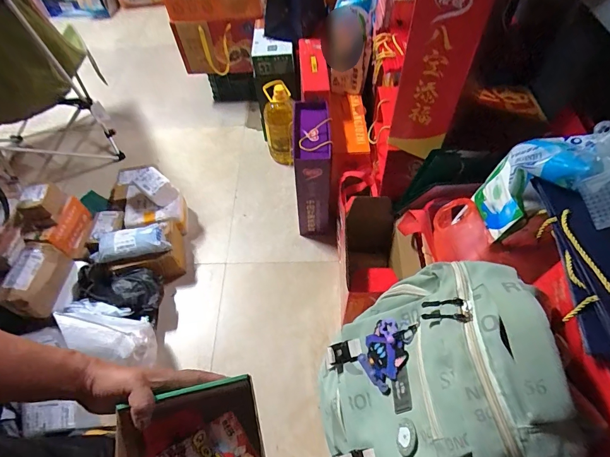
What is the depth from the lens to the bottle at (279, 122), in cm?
153.2
